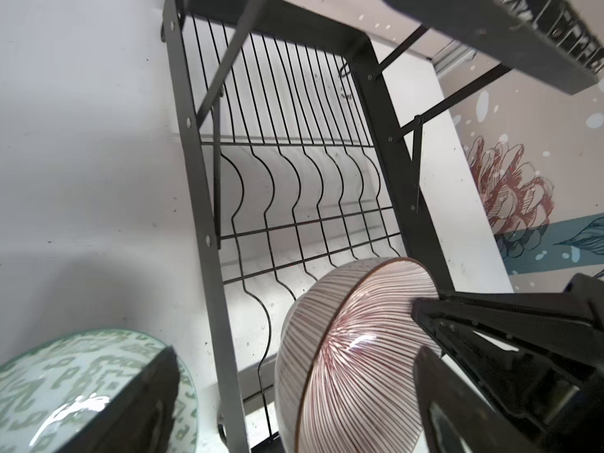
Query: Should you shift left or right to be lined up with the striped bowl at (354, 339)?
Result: Right
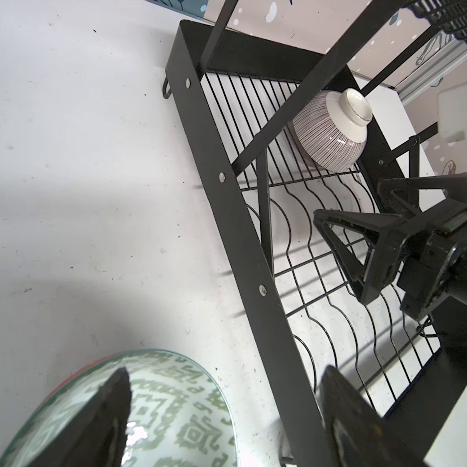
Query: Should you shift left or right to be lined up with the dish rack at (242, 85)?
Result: Right
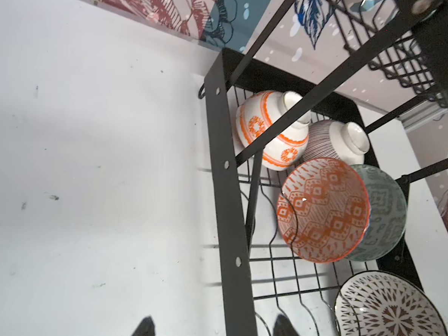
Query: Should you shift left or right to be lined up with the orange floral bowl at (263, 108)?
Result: Right
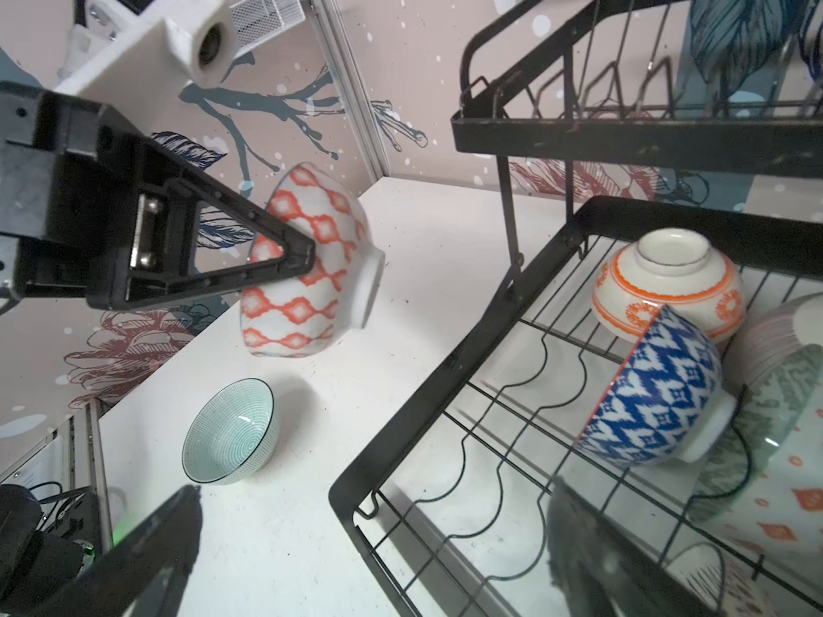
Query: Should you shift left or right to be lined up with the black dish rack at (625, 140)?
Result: Right
